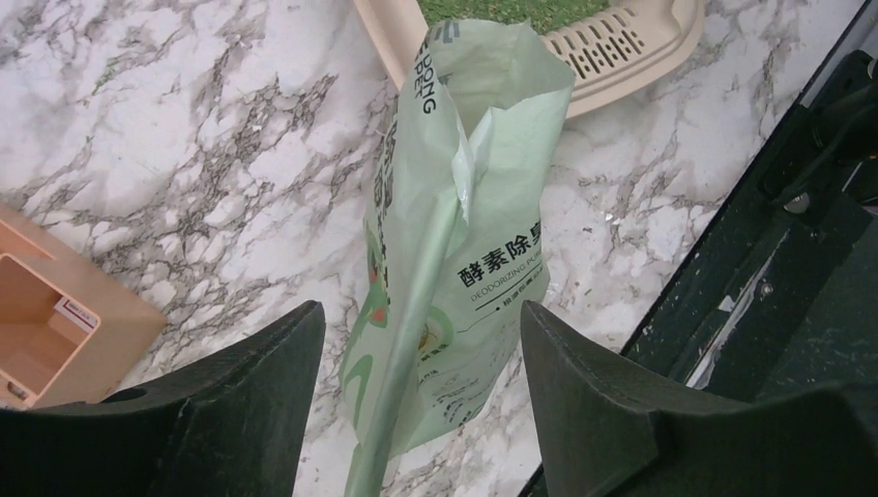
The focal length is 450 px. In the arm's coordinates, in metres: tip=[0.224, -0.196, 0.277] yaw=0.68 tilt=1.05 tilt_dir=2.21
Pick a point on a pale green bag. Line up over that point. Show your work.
Pale green bag: at (498, 72)
Going straight down, the gripper lands at: (418, 315)
Offset right in the picture: about 0.047 m
Offset up in the picture: about 0.141 m
Picture right, in the arm's axes = (cos(yaw), sin(yaw)) = (cos(0.68), sin(0.68)) = (0.778, 0.629)
Picture up, in the arm's axes = (-sin(yaw), cos(yaw)) = (-0.629, 0.778)
Move = offset right * picture right + offset up * picture up = 0.047 * (0.778, 0.629) + 0.141 * (-0.629, 0.778) = (-0.052, 0.139) m
New position = tip + move = (0.224, -0.196) + (-0.052, 0.139) = (0.172, -0.057) m
Distance to move = sqrt((-0.052)^2 + 0.139^2) = 0.148 m
Already lined up (within 0.02 m)? 0.148 >= 0.02, so no
